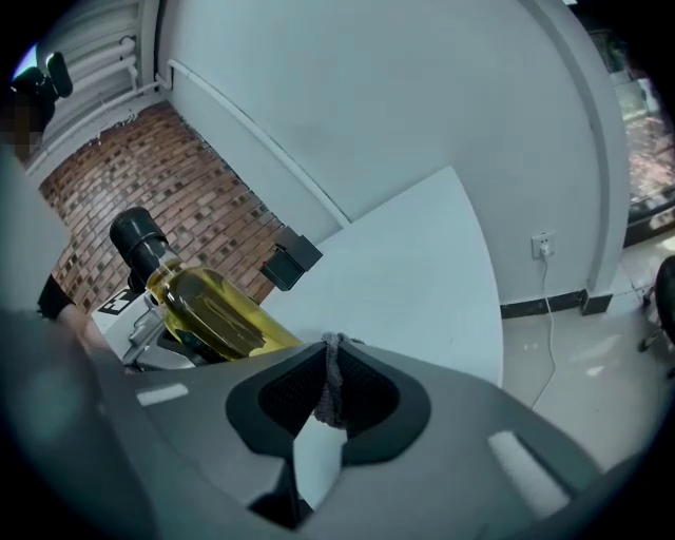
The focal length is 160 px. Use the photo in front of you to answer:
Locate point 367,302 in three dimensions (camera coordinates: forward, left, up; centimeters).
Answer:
(19.5, -3.9, -4.7)

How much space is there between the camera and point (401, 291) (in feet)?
0.543

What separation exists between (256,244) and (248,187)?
0.355 m

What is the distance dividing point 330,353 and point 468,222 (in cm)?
20.4

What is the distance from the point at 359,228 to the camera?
18.71 inches

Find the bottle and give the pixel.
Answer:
[216,311]

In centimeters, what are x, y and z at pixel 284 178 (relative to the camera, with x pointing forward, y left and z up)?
(64.0, 23.2, 38.4)

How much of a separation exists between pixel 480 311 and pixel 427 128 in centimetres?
43.3

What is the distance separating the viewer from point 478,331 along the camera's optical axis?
0.080 meters

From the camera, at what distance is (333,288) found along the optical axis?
0.946ft

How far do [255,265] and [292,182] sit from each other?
445 mm

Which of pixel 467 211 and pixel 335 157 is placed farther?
pixel 335 157

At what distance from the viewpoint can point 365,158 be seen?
427mm

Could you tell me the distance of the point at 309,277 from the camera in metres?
0.447

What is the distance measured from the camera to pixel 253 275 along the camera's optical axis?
0.753 metres

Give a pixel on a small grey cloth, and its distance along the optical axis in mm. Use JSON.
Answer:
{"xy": [333, 381], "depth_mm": 94}

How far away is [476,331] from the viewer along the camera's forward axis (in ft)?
0.268

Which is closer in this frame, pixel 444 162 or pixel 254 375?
pixel 254 375

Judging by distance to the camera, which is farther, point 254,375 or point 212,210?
point 212,210
